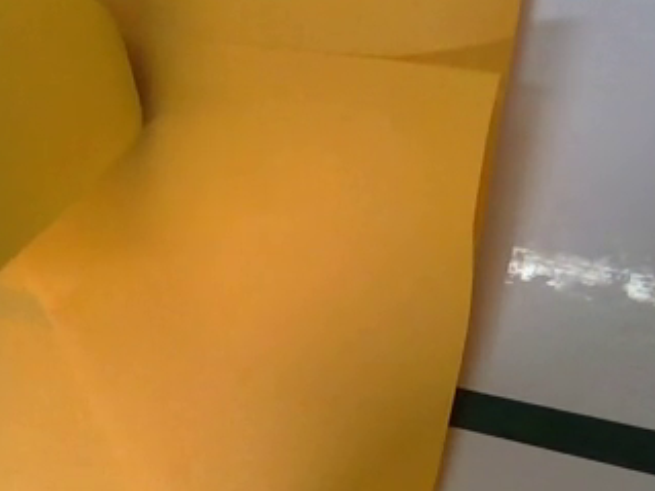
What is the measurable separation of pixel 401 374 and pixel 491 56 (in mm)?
32

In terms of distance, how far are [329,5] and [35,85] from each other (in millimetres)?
31

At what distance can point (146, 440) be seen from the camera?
0.10m

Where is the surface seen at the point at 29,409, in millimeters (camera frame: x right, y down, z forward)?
(-42, 23, 109)

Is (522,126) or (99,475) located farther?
(99,475)

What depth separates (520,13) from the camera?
0.08 metres

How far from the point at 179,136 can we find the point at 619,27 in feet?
0.16

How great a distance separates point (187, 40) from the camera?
9.6cm

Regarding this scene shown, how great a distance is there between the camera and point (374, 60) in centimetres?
8.6

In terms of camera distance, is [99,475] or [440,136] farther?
[99,475]

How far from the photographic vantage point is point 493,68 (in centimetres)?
8.1

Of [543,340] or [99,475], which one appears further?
[99,475]

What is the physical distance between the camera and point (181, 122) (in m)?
0.10

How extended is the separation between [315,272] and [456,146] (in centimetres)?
2.0

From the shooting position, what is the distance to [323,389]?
3.47 inches

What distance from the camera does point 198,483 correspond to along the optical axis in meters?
0.10

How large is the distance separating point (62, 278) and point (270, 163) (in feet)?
0.11

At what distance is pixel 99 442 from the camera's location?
10.3cm

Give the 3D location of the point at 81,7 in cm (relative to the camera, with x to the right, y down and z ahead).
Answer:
(-2.7, -2.6, 8.9)

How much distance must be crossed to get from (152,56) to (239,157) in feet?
0.06

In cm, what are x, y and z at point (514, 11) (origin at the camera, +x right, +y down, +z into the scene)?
(1.7, -2.1, 8.0)
